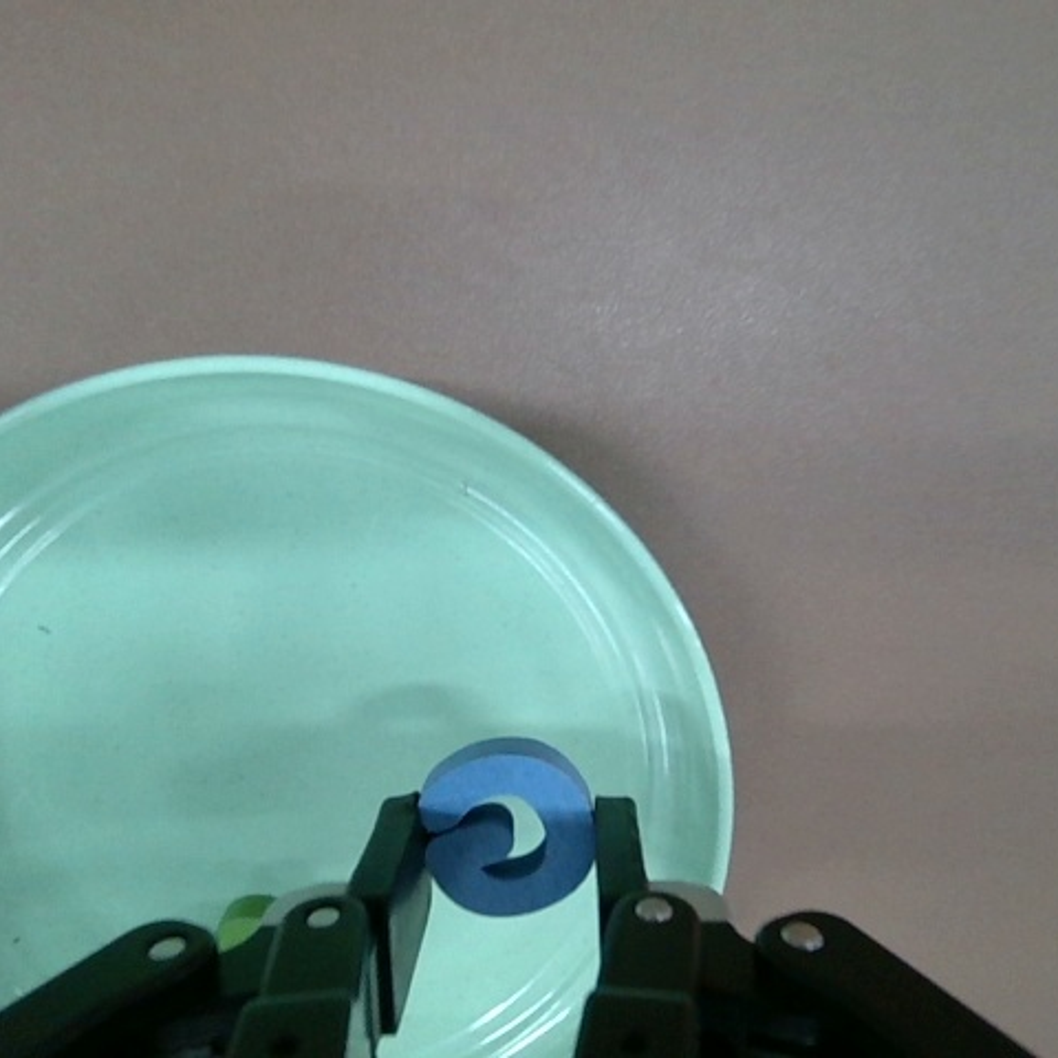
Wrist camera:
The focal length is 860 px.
Operator: How broad is the round blue letter (m)?
Robot: About 0.028 metres across.
Operator: I want to know how far the round blue letter is from the camera. Measure in m.
Robot: 0.149 metres or so.
